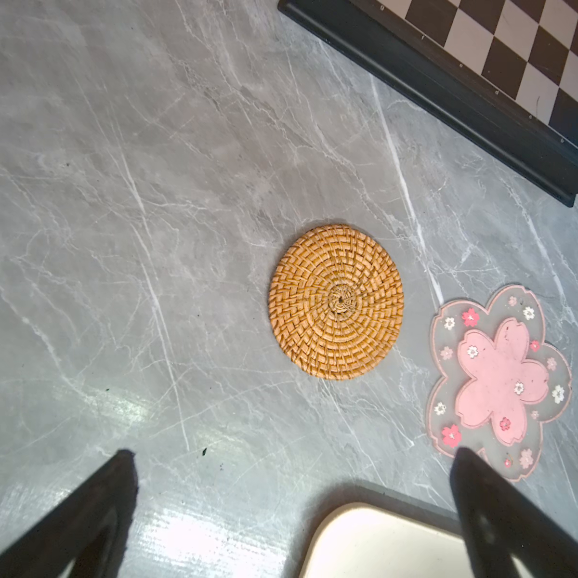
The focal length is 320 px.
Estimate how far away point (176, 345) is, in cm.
21.7
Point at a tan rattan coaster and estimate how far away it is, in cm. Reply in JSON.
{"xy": [336, 285], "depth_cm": 24.4}
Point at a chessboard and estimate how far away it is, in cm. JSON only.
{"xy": [539, 67], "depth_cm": 26.4}
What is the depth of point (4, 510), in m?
0.19
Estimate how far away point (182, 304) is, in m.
0.22
